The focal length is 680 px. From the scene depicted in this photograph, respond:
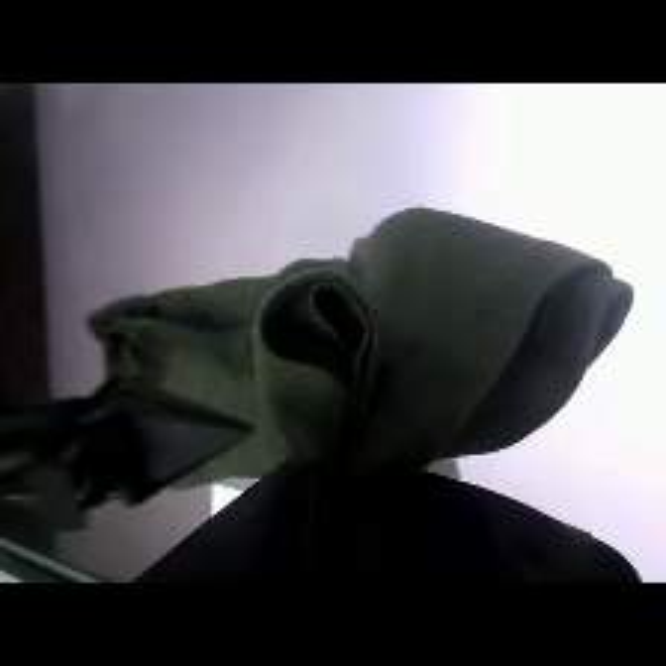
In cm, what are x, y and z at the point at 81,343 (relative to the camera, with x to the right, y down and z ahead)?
(-21.3, -2.7, 69.6)

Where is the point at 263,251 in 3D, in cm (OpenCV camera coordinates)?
(-2.1, -9.1, 52.1)

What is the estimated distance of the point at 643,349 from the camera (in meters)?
0.34

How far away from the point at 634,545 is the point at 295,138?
343mm

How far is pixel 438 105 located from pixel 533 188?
0.09m

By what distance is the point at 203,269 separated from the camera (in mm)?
567

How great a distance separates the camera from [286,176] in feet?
1.65

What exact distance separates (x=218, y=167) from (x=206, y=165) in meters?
0.01

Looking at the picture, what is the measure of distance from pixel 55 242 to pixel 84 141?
0.367 feet

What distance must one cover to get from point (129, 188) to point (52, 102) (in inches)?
6.91

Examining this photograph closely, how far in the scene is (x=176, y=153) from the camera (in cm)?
58.7

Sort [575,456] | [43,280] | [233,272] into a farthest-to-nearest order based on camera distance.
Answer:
[43,280], [233,272], [575,456]

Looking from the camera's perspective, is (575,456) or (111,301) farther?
(111,301)

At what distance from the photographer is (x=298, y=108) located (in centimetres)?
49.4

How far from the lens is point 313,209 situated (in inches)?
19.14

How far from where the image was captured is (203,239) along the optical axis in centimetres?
56.6

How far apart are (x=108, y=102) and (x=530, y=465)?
1.682 feet

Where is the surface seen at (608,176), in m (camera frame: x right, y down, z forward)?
(0.164, -0.099, 0.352)

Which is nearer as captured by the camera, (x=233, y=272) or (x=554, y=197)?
(x=554, y=197)

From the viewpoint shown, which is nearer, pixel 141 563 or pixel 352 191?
pixel 352 191

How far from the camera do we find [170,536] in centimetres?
61.2

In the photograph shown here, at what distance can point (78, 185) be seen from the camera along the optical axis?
2.269ft

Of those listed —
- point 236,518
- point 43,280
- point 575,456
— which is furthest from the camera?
point 43,280
